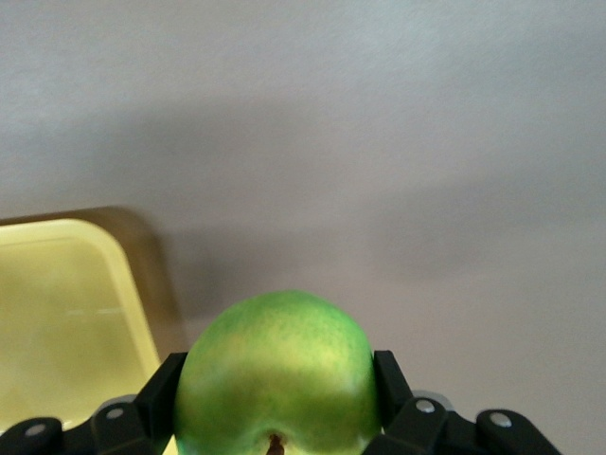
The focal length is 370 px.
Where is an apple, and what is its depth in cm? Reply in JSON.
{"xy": [279, 355], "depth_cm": 11.8}
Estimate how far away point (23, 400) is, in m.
0.352
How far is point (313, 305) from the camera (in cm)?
13.9
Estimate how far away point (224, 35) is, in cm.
25.0
